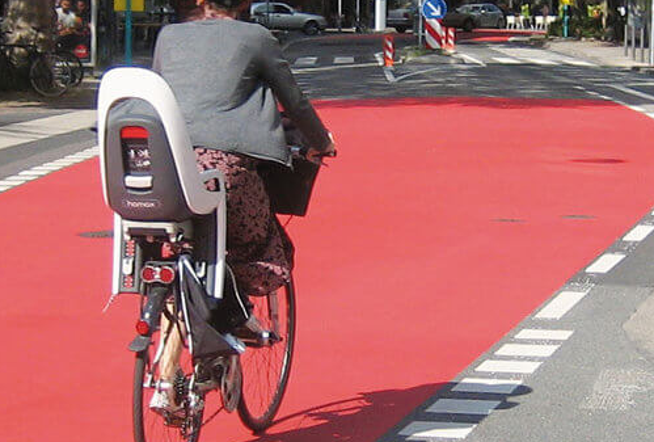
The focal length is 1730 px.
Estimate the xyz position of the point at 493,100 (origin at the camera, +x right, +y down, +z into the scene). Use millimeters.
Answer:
(2711, -1968, 28358)

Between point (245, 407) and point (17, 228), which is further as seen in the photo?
point (17, 228)

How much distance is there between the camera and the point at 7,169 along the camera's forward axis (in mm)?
17418

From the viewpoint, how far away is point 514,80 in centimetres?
3532

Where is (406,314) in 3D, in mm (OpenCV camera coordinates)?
(429, 500, 9361)

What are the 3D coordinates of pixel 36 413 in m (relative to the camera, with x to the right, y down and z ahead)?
(-1.16, 0.77, 6.88)

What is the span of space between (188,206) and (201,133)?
1.21 feet

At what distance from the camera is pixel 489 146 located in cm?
1972

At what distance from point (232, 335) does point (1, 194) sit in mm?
9923

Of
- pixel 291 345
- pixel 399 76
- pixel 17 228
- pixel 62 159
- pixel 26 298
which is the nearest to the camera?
pixel 291 345

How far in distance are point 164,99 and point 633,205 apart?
9.78 m

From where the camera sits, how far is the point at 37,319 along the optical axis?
359 inches

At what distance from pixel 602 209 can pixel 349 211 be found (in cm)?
211

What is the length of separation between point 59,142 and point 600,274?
1090 centimetres

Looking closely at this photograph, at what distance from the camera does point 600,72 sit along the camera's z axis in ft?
136

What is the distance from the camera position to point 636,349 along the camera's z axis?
27.7 feet

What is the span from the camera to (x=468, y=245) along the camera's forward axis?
39.6 feet

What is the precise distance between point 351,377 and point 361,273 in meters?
3.14

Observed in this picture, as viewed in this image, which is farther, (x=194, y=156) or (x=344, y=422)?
(x=344, y=422)

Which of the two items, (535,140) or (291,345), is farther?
(535,140)

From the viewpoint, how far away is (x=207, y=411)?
6804mm

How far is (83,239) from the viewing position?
40.7 ft

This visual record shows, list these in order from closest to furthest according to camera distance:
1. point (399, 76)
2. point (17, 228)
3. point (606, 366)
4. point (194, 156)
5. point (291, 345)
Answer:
point (194, 156) → point (291, 345) → point (606, 366) → point (17, 228) → point (399, 76)
